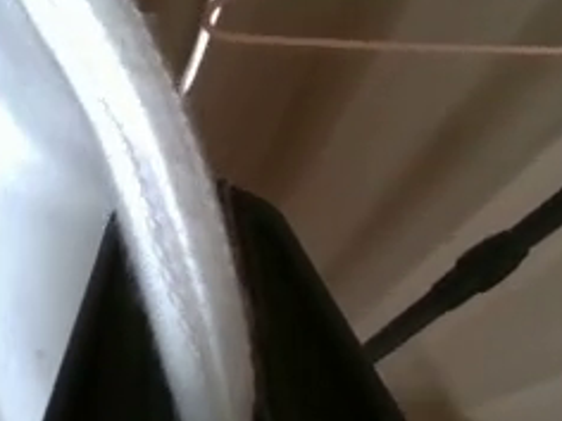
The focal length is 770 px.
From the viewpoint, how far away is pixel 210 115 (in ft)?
3.939

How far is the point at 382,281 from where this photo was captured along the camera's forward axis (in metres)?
1.174

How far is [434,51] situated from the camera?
2.912 ft

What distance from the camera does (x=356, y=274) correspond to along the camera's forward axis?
1.226m

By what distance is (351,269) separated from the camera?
48.46 inches

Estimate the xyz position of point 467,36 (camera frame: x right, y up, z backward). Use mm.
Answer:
(187, 180, -855)

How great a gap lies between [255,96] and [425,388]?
549 millimetres

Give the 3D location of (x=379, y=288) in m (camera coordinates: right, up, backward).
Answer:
(0.140, -0.119, -1.189)

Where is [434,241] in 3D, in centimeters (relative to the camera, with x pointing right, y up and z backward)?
(19.1, -4.1, -104.5)

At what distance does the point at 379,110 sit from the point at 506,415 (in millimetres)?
503

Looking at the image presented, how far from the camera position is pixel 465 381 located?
1.198 m

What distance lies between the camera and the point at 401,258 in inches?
43.90

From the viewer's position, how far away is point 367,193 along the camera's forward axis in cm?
110.8

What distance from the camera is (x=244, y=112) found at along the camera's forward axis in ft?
3.771
